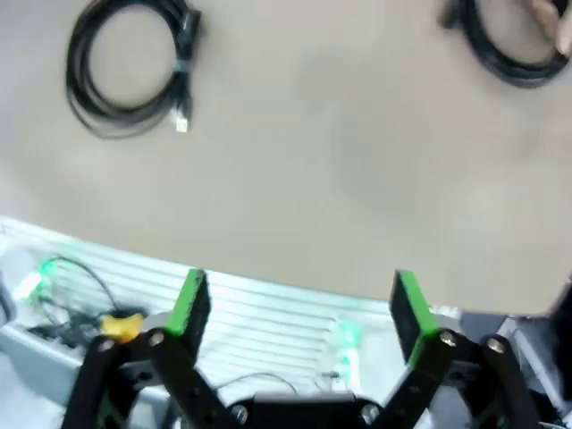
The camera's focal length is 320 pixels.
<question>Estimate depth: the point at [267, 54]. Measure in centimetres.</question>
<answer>About 26.1 centimetres.</answer>
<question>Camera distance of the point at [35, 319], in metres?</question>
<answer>About 0.554 metres.</answer>
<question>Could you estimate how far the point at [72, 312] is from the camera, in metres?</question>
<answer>About 0.596 metres.</answer>
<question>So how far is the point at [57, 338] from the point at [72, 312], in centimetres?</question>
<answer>About 16.8 centimetres.</answer>
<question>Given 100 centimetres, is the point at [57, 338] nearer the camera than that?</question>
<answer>Yes.</answer>
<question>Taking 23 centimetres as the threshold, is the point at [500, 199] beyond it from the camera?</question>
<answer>Yes.</answer>
